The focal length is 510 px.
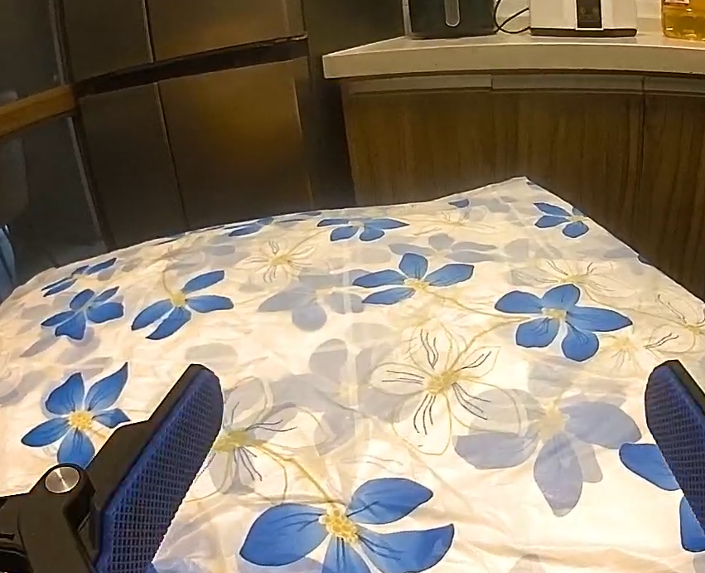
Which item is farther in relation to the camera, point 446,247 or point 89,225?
point 89,225

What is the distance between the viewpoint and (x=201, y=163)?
1.094 m

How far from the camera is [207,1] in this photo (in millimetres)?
886

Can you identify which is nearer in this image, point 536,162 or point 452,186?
point 536,162

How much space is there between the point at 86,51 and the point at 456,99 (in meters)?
0.936

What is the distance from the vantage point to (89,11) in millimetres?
1017

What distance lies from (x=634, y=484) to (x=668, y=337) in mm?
138

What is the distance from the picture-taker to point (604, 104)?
82.8 centimetres

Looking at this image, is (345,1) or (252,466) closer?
(252,466)

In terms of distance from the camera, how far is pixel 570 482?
0.241 meters

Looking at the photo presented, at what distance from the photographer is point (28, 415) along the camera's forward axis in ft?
1.052

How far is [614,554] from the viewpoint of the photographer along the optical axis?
19.9 cm

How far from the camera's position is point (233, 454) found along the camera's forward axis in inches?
11.46

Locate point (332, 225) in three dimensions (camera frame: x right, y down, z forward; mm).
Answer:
(-23, -70, 587)

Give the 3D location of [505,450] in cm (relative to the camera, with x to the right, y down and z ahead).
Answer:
(8.3, 9.4, 26.8)

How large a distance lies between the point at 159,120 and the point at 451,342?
98.7 cm

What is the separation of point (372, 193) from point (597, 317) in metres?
0.811
